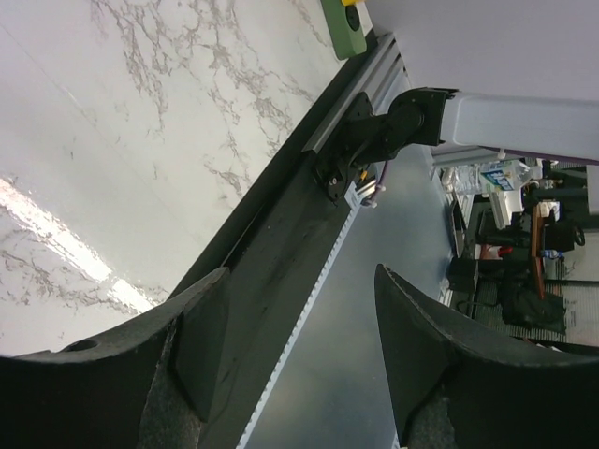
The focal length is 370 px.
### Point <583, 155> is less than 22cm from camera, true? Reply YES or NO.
NO

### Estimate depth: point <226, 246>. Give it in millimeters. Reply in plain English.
In this image, the depth of point <226, 246> is roughly 357mm.

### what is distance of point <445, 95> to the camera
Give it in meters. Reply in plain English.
Looking through the camera, point <445, 95> is about 0.410m away.

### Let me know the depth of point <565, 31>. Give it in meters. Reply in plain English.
Relative to the camera, point <565, 31> sits at a depth of 0.585m.

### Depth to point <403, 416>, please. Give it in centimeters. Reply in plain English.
The depth of point <403, 416> is 10.5cm.

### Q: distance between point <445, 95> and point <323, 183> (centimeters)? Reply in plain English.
Point <323, 183> lies at a distance from point <445, 95> of about 17.4cm.

